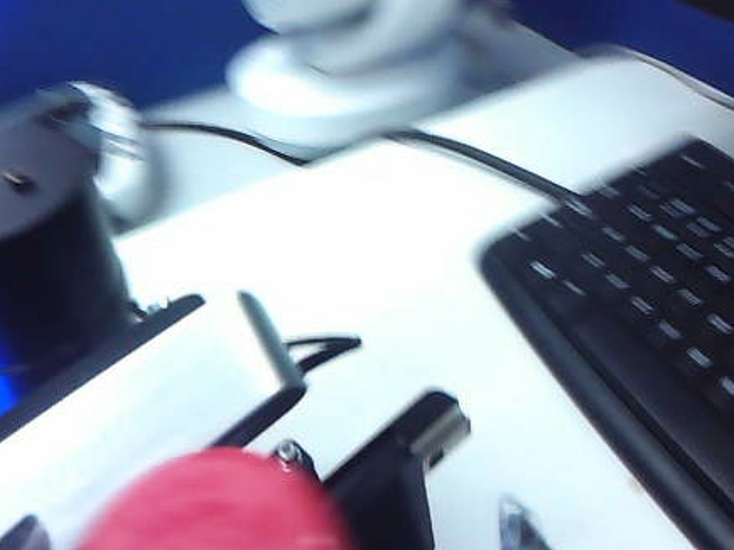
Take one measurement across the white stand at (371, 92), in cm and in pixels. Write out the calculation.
Physical size ≈ 20.2 cm
Endpoints: (233, 91), (461, 93)
Apparent size = sqrt((461 - 233)^2 + (93 - 91)^2) = 228 px
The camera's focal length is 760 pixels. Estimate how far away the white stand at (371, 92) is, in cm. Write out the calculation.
Depth = focal length * physical size / apparent size = 760 * 20.2 / 228 = 67.3 cm
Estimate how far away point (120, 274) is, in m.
0.238
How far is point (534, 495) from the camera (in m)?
0.329
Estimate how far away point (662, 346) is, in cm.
35.0
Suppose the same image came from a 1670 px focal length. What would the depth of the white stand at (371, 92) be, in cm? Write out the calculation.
Depth = focal length * physical size / apparent size = 1670 * 20.2 / 228 = 148.0 cm
